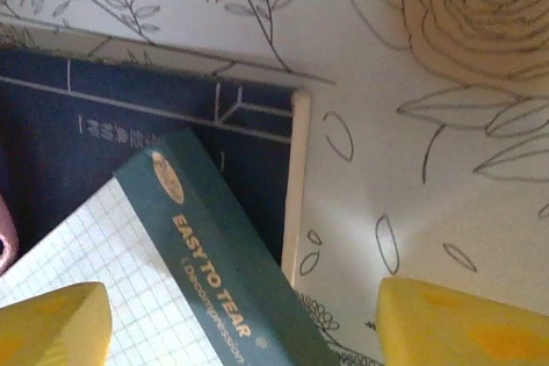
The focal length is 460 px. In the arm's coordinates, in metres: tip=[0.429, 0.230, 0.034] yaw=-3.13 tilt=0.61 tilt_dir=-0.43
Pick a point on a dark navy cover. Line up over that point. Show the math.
Dark navy cover: at (37, 112)
Where the gripper would land: (243, 301)
Error right in the image: about -0.076 m
Error up in the image: about 0.033 m
Image right, in the arm's axes = (cos(yaw), sin(yaw)) = (cos(-3.13), sin(-3.13)) = (-1.000, -0.012)
Image up, in the arm's axes = (-sin(yaw), cos(yaw)) = (0.012, -1.000)
Move = error right * image right + error up * image up = -0.076 * (-1.000, -0.012) + 0.033 * (0.012, -1.000) = (0.076, -0.032) m
New position = tip + move = (0.429, 0.230) + (0.076, -0.032) = (0.505, 0.198) m
Length of the move = sqrt(0.076^2 + (-0.032)^2) = 0.082 m
Lined up to begin with (within 0.02 m)? 0.082 >= 0.02, so no
